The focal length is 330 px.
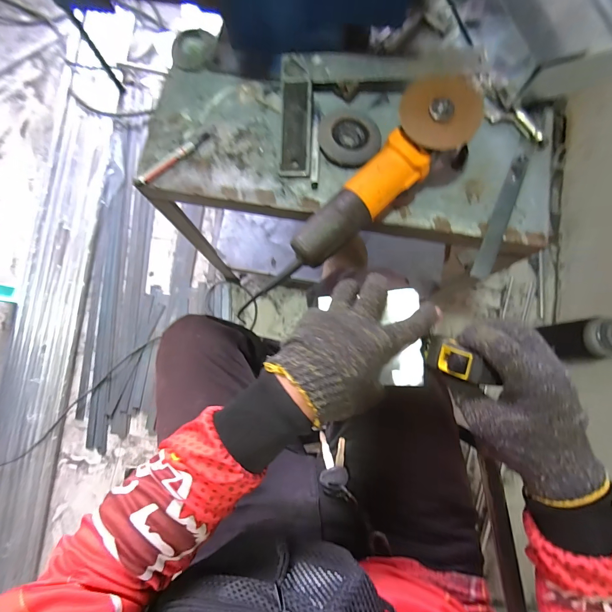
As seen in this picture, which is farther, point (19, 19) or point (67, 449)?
point (19, 19)

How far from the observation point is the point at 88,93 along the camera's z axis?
108.5 centimetres

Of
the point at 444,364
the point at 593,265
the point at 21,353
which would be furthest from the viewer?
the point at 21,353

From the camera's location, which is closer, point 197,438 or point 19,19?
point 197,438

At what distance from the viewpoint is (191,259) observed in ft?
3.34

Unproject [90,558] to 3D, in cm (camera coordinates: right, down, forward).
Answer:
(-15.4, 18.1, 23.5)

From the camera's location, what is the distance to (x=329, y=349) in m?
0.29

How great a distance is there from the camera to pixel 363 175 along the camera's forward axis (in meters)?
0.42

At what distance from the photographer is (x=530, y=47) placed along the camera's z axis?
502 millimetres

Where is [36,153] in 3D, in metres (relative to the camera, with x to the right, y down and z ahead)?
(-0.898, -0.510, 1.089)

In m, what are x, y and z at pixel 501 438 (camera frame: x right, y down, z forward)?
(0.169, 0.115, 0.283)

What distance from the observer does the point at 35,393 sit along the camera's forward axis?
3.117 ft

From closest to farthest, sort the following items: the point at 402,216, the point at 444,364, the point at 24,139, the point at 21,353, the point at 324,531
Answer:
the point at 444,364 → the point at 324,531 → the point at 402,216 → the point at 21,353 → the point at 24,139

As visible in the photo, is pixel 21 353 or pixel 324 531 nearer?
pixel 324 531

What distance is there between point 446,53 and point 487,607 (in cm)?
70.3

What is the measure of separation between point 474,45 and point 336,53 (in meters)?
0.21

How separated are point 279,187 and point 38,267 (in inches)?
36.96

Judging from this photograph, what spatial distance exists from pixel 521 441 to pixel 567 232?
1.01 metres

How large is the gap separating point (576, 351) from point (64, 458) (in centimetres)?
143.7

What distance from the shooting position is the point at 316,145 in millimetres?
482

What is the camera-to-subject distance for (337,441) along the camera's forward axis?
407mm

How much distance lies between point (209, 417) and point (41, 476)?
990 millimetres

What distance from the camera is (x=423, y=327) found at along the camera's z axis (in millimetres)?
318
